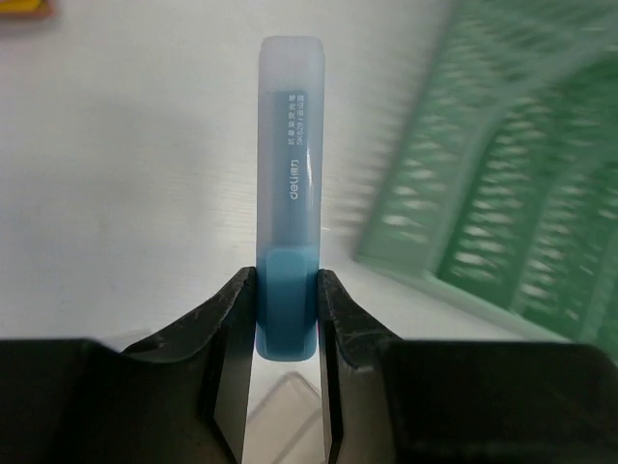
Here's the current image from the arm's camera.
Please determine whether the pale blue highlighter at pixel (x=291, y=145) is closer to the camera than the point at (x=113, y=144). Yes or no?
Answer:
Yes
